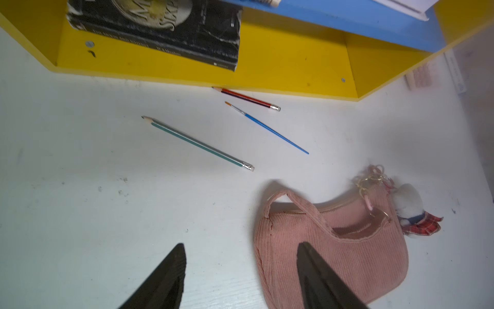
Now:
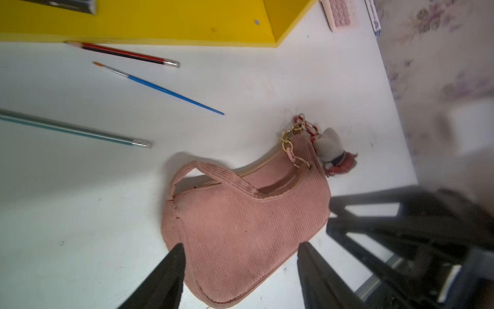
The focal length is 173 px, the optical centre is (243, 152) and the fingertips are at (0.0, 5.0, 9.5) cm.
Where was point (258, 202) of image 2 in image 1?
[333, 241]
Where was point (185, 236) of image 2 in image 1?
[274, 253]
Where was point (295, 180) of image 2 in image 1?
[370, 229]
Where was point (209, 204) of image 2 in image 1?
[293, 230]
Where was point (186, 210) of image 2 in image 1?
[278, 230]
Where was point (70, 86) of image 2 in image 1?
[210, 117]
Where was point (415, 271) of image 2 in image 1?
out of view
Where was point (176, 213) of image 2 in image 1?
[272, 230]
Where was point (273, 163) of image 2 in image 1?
[349, 207]
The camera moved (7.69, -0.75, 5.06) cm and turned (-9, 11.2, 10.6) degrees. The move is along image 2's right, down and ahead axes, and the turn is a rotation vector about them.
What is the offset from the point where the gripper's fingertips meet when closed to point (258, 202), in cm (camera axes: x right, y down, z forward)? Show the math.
In image 1: (333, 241)
Lens distortion: small
Corrected for the turn = (333, 241) rotated by (9, -11.2, -10.6) degrees = (300, 191)
Shift in x = 300 - 258 = 42 px
Pixels from centre = 300 - 243 = 57 px
Depth = (focal length × move right - pixels from centre × move ahead) / shift = (173 × 7.69 - 57 × 5.06) / 42 = (1330.37 - 288.42) / 42 = 1041.95 / 42 = 24.8 cm
Right of the camera ≈ 2.1 cm
Down from the camera ≈ 6.7 cm
From the fingertips = (right, down, depth) - fingertips = (2.1, 6.7, 24.8) - (0.0, 5.0, 9.5) = (2.1, 1.7, 15.3) cm
Between the fingers? no
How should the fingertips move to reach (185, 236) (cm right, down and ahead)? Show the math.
In image 1: (274, 253)
Lens distortion: small
Corrected for the turn = (274, 253) rotated by (9, -11.2, -10.6) degrees = (253, 214)
Shift in x = 253 - 185 = 68 px
Pixels from centre = 253 - 243 = 10 px
Depth = (focal length × move right - pixels from centre × move ahead) / shift = (173 × 7.69 - 10 × 5.06) / 68 = (1330.37 - 50.6) / 68 = 1279.77 / 68 = 18.8 cm
Right of the camera ≈ -6.3 cm
Down from the camera ≈ 8.5 cm
From the fingertips = (right, down, depth) - fingertips = (-6.3, 8.5, 18.8) - (0.0, 5.0, 9.5) = (-6.3, 3.5, 9.3) cm
Between the fingers? no
